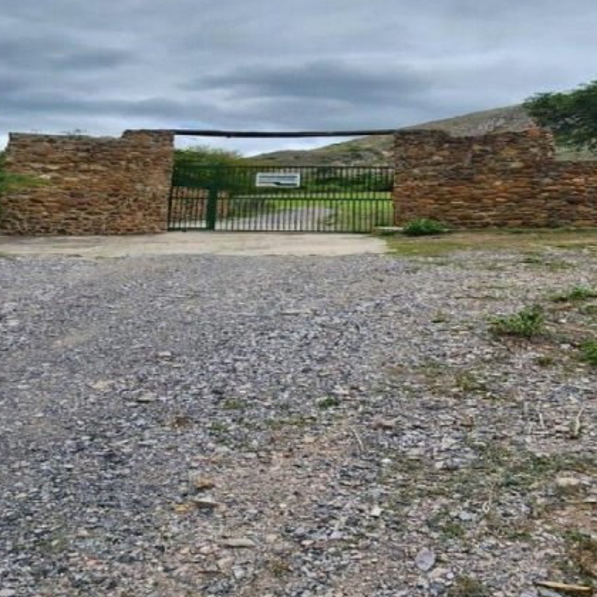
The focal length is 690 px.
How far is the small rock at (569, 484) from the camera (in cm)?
275.8
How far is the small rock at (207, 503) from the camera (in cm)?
267.2
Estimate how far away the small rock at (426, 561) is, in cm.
225.6
